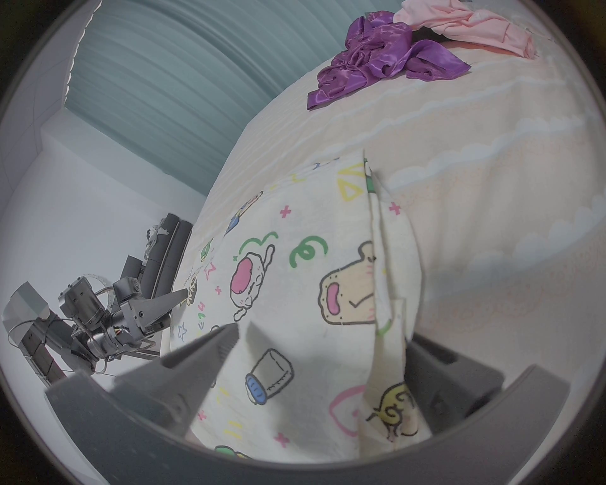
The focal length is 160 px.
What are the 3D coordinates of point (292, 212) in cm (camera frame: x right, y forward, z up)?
(-0.6, 9.5, 1.8)

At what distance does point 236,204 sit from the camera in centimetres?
29.0

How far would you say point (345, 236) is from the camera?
2.98 inches

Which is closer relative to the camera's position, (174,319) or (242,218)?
(242,218)

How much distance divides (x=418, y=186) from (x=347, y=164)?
0.166 feet

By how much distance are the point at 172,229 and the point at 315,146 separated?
1996 mm

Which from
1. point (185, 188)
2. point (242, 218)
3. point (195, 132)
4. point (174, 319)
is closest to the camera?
point (242, 218)

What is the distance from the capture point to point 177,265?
148.8 centimetres

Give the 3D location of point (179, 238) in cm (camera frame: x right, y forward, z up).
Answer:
(-139.4, 158.2, 5.1)

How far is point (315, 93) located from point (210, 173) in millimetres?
1938

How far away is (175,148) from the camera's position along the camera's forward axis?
1.340m

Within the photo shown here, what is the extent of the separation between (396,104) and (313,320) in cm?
22.3

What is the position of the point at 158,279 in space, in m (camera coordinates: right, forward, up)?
(-1.434, 1.274, -0.366)

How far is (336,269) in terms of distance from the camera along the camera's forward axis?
73 mm

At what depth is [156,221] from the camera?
5.268ft

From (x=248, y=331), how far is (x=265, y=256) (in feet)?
0.157

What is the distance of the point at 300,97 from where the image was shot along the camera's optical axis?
39.9 cm

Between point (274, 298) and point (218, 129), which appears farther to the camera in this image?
point (218, 129)

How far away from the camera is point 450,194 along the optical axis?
7.4 centimetres

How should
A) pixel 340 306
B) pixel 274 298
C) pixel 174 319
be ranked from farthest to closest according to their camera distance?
1. pixel 174 319
2. pixel 274 298
3. pixel 340 306

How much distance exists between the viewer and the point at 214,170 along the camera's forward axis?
1681mm

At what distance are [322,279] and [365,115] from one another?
7.77 inches
